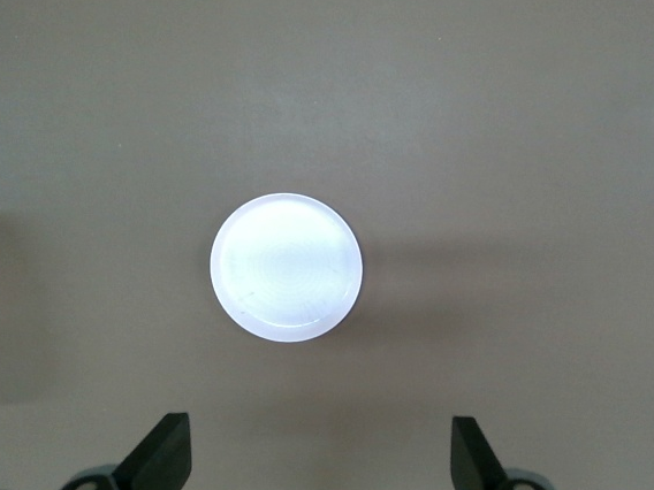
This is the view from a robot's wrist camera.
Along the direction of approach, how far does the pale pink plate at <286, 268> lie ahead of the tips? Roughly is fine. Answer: About 39 centimeters, forward only.
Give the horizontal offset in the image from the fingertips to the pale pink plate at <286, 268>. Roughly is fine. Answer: Just about 7 centimeters left.
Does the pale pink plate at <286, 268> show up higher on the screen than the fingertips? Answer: Yes.
